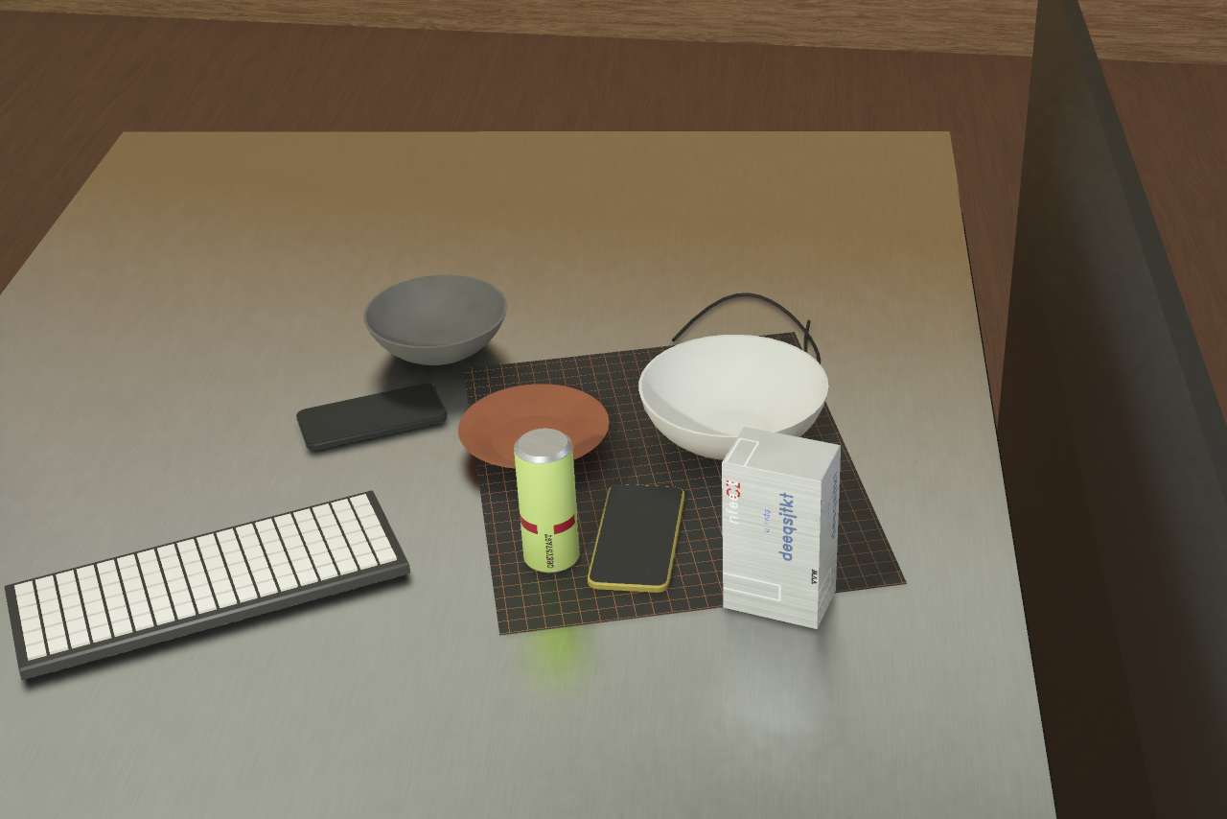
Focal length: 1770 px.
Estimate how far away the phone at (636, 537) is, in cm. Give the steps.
Actual size ≈ 7.7 cm
Edges: (598, 531), (676, 545)
Size in pixels = √((676 − 598)² + (545 − 531)²) = 79 px
Distance = focal length × actual size / size in pixels = 1770 × 7.7 / 79 = 172.5 cm
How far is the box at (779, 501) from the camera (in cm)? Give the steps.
Actual size ≈ 17.2 cm
Edges: (775, 618), (782, 434)
Size in pixels = √((782 − 775)² + (618 − 434)²) = 184 px
Distance = focal length × actual size / size in pixels = 1770 × 17.2 / 184 = 165.5 cm
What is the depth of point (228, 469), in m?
1.823
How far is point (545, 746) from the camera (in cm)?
146.8
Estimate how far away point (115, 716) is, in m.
1.520
